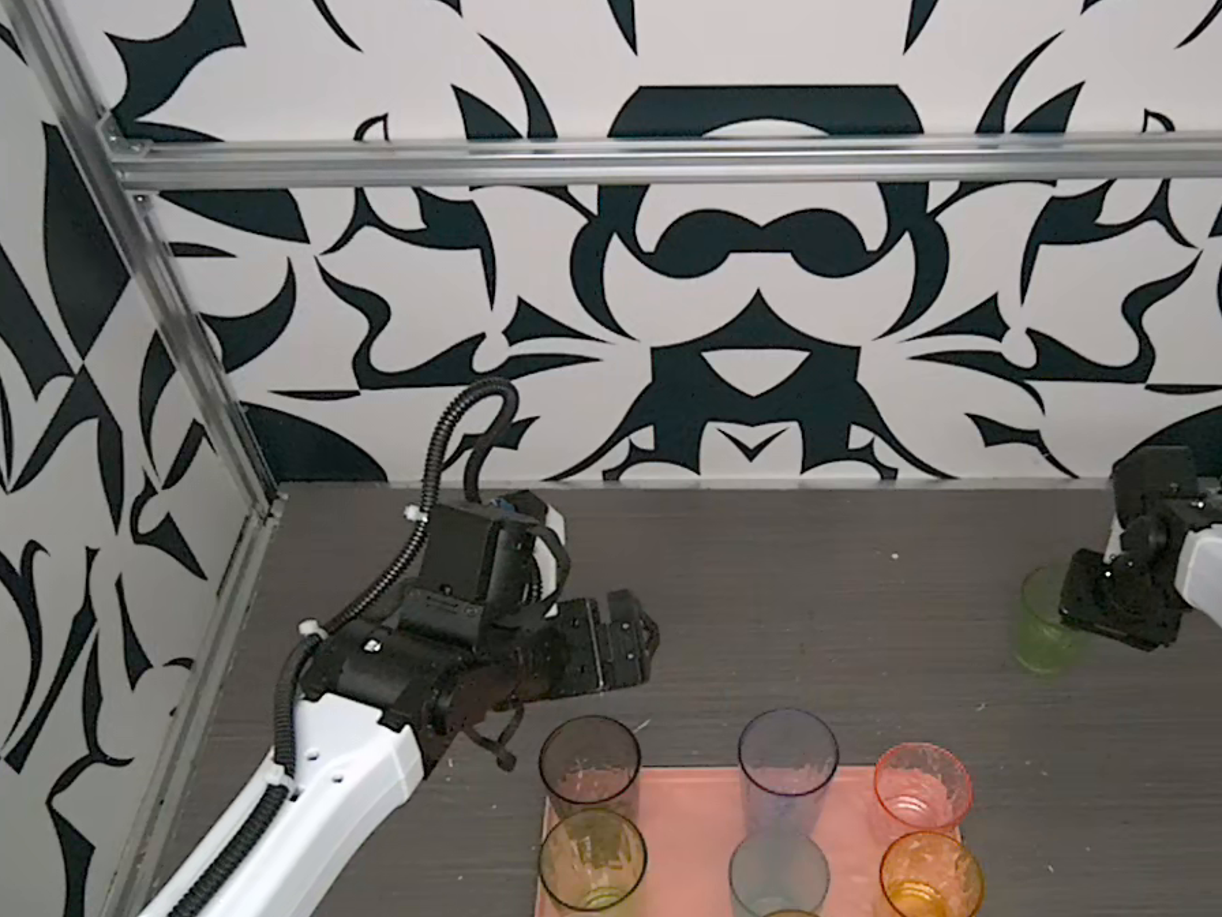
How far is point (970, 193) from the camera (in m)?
1.01
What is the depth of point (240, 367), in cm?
116.3
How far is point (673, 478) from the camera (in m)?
1.28
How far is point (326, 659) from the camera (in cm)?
54.9
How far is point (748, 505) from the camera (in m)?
1.26
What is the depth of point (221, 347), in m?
1.14
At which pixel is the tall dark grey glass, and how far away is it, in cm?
(583, 758), 86.1 cm
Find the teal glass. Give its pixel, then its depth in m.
(767, 875), 0.872 m
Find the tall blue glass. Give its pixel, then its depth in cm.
(784, 756), 86.0 cm
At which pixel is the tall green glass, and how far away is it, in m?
(588, 849), 0.850 m
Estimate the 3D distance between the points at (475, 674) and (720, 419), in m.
0.70
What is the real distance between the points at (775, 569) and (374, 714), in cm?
76.0
